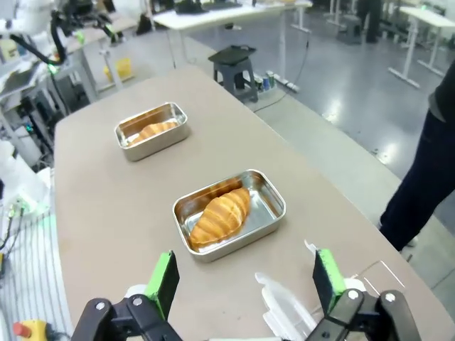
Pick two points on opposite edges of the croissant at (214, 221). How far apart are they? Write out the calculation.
Actual size ~ 11.7 cm
Edge pixels: (191, 231), (249, 206)
Size in the image = sqrt((249 - 191)**2 + (231 - 206)**2) = 63 px
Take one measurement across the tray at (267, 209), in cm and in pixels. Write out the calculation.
Actual size ~ 12.9 cm
Edge pixels: (216, 182), (244, 245)
Size in the image = sqrt((244 - 216)**2 + (245 - 182)**2) = 69 px
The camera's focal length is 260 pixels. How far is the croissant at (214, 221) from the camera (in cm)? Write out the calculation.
Distance from the camera = focal length * actual size / size in the image = 260 * 11.7 / 63 = 48.3 cm
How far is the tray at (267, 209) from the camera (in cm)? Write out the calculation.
Distance from the camera = focal length * actual size / size in the image = 260 * 12.9 / 69 = 48.6 cm
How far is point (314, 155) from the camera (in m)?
1.754
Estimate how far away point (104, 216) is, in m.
0.529
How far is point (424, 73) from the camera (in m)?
2.402
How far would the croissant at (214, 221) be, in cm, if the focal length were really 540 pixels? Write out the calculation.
Distance from the camera = focal length * actual size / size in the image = 540 * 11.7 / 63 = 100.3 cm
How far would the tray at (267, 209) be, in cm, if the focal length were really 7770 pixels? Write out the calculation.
Distance from the camera = focal length * actual size / size in the image = 7770 * 12.9 / 69 = 1452.7 cm
